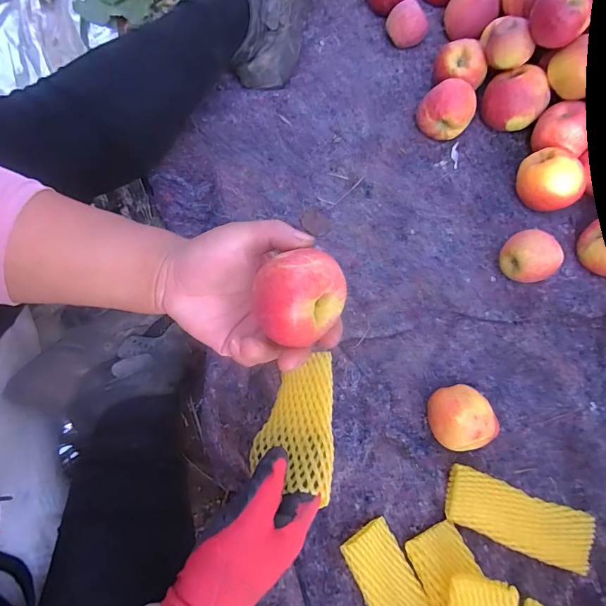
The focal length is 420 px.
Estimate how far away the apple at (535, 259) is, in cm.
53.2
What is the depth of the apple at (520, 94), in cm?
60.8
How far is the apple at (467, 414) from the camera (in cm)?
47.1
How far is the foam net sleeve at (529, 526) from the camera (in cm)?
44.2
